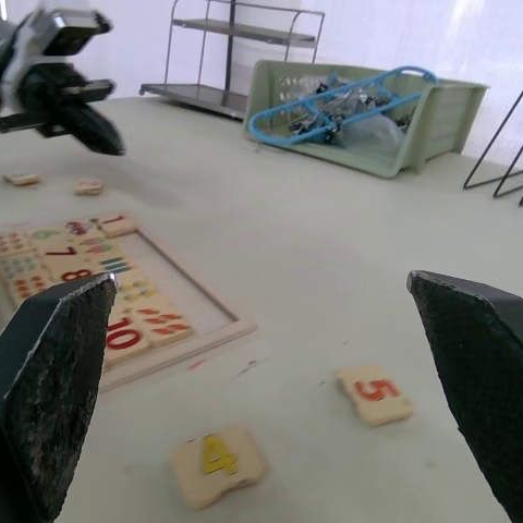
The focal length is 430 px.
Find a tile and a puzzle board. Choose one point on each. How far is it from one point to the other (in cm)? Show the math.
Tile: at (219, 462), depth: about 17.9 cm
Puzzle board: at (167, 316), depth: about 26.5 cm
Difference in the image plane: about 6.0 cm
Depth difference = 26.5 - 17.9 = 8.6 cm
Total distance = sqrt(difference in the image plane^2 + depth difference^2) = sqrt(6.0^2 + 8.6^2) = 10.5 cm
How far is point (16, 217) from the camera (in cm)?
38.5
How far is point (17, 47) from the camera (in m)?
0.374
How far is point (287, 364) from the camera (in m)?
0.241
